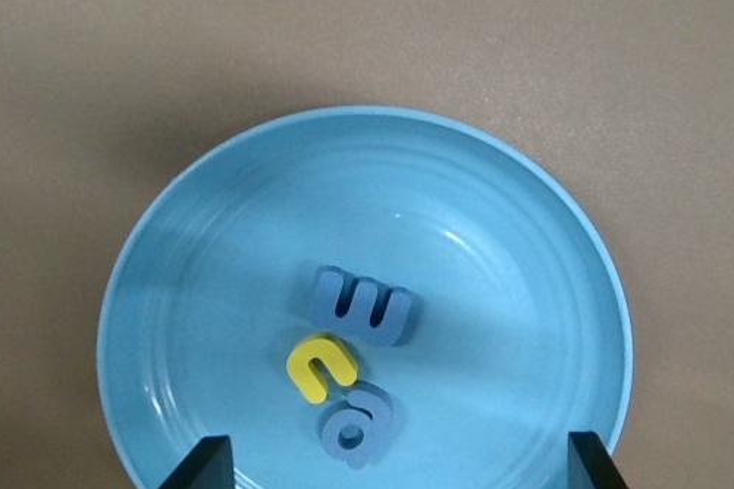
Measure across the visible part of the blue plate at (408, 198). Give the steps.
True size ~ 19.2 cm
Edge pixels: (99, 345), (630, 345)
Size in the image = 630 - 99 = 531 px
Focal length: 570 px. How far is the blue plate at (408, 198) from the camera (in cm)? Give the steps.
Depth = focal length * true size / size in the image = 570 * 19.2 / 531 = 20.6 cm
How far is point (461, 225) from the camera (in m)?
0.218
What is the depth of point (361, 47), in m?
0.211
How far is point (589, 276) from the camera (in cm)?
21.4
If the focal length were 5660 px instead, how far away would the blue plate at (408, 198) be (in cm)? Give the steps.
Depth = focal length * true size / size in the image = 5660 * 19.2 / 531 = 204.7 cm
